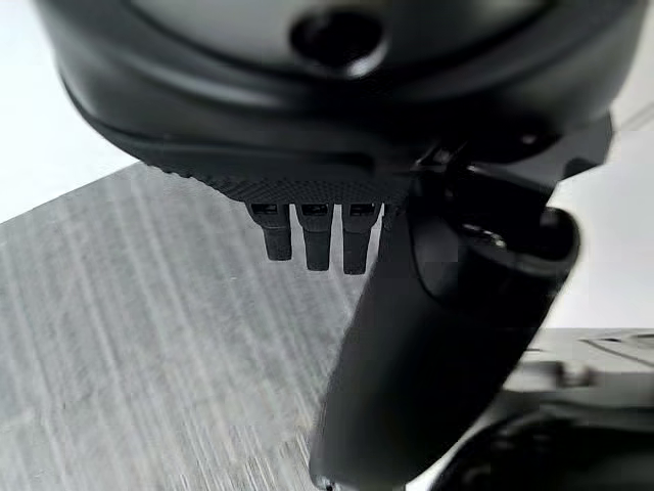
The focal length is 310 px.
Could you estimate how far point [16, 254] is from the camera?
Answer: About 59.7 centimetres
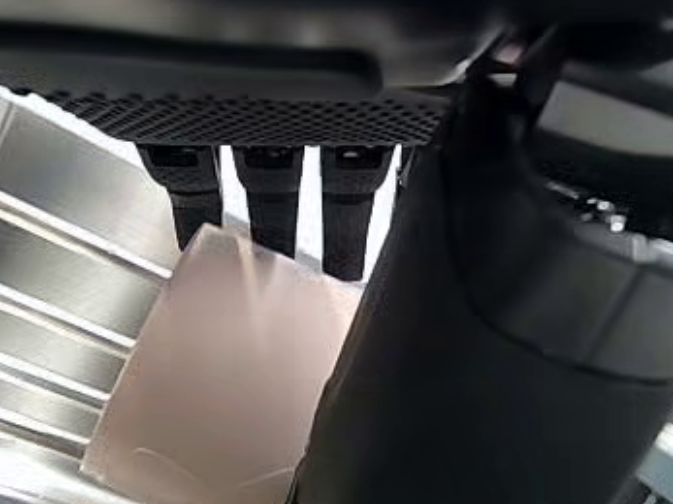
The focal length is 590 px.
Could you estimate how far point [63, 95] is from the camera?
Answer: About 7.1 centimetres
